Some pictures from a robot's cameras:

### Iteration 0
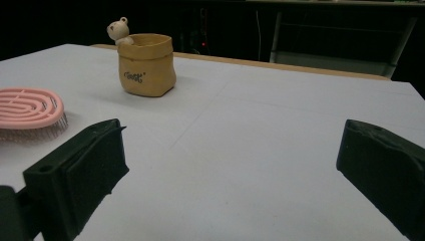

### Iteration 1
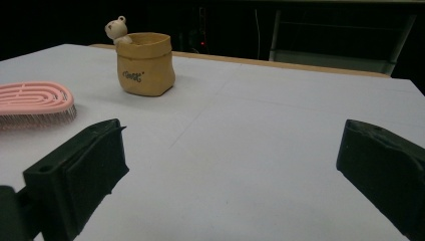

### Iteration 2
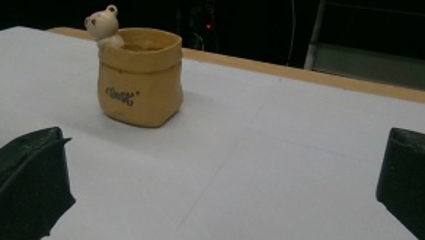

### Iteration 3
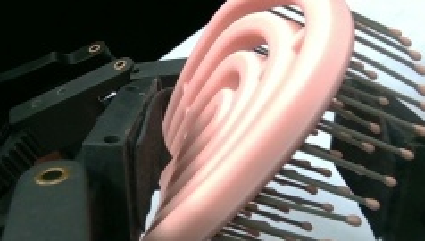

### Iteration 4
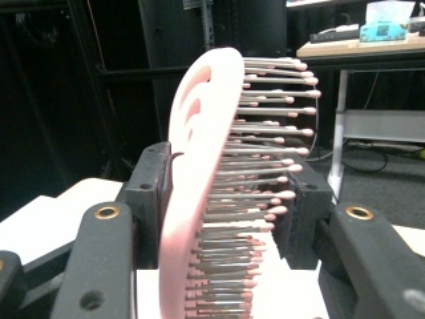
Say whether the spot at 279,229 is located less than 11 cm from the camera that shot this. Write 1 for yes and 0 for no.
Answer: 1
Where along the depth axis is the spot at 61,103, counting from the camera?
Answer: 126.1 cm
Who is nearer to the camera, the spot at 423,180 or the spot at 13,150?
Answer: the spot at 13,150
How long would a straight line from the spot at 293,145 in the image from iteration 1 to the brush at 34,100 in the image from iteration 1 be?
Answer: 29.6 cm
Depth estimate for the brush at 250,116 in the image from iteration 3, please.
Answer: 6.7 cm
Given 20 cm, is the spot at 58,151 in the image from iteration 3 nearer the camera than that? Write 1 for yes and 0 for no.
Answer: 1
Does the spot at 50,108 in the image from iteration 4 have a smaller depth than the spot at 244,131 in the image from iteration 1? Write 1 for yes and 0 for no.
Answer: 0
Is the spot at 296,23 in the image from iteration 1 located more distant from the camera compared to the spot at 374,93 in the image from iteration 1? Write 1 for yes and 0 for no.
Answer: 1
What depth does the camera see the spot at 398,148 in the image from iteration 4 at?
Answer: 183.0 cm
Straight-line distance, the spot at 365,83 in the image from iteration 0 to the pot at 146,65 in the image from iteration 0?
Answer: 35.4 cm
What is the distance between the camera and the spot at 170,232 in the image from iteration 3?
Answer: 7.1 cm
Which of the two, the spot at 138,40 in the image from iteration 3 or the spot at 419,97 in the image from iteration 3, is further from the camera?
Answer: the spot at 138,40 in the image from iteration 3
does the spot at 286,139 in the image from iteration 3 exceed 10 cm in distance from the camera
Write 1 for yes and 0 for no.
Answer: 0
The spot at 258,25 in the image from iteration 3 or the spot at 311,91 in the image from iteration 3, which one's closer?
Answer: the spot at 311,91 in the image from iteration 3
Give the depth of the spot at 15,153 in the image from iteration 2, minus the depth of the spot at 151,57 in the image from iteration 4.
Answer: -120.9 cm
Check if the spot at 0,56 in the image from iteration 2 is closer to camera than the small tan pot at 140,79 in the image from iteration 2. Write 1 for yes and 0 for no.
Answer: 0
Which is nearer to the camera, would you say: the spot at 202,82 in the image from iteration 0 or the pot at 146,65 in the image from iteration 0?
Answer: the pot at 146,65 in the image from iteration 0
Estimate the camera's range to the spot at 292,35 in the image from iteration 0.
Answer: 159.6 cm
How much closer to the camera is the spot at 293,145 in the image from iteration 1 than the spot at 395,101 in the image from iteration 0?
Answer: 8.3 cm
